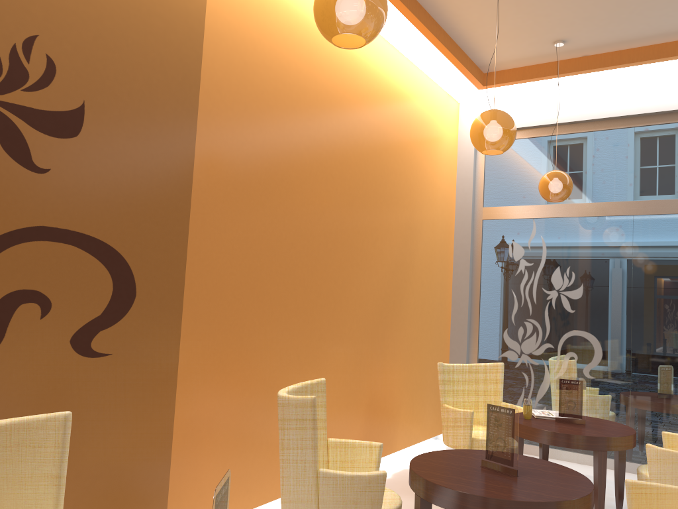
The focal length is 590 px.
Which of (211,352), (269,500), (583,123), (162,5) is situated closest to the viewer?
(162,5)

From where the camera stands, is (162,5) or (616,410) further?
(616,410)

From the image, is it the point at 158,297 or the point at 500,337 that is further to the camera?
the point at 500,337

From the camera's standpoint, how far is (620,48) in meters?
5.54

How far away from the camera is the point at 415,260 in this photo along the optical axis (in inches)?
232

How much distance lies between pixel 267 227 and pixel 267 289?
418 mm

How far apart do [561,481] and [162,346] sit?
7.01ft

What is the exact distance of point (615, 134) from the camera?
602 cm

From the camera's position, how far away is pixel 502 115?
3.74 metres

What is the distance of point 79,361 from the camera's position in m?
2.78

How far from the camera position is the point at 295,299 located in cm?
421

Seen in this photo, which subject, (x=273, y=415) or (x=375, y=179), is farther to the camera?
(x=375, y=179)

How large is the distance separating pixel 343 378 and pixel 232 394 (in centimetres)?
130

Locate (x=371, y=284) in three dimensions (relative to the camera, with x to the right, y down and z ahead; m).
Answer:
(0.28, 0.26, 5.13)

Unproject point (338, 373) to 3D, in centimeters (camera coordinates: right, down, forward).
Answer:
(0, 95, 469)

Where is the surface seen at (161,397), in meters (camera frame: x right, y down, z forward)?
(-0.97, 0.78, 3.19)

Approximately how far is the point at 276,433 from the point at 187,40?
257 cm

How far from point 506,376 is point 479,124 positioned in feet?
11.4

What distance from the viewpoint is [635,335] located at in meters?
5.73

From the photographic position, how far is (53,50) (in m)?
2.67

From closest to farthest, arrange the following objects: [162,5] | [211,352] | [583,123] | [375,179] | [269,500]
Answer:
[162,5] < [211,352] < [269,500] < [375,179] < [583,123]

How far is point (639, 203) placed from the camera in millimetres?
5822

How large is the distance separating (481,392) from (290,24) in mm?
3459
